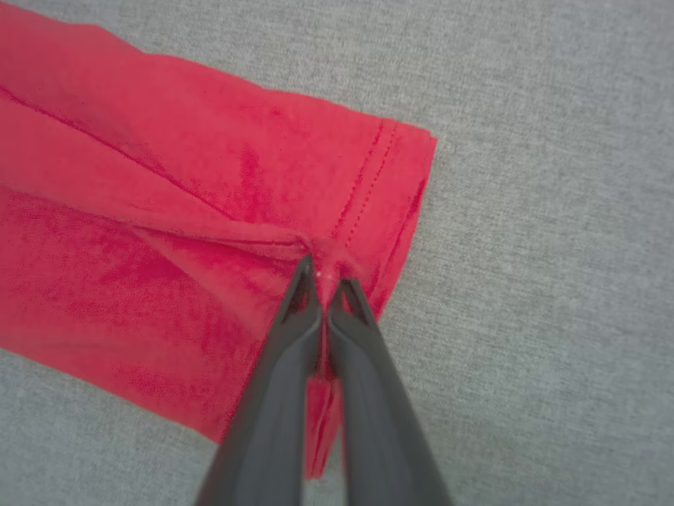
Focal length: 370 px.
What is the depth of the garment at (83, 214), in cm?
14.4
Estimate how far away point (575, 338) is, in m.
0.122
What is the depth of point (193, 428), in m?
0.132
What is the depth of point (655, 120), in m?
0.130
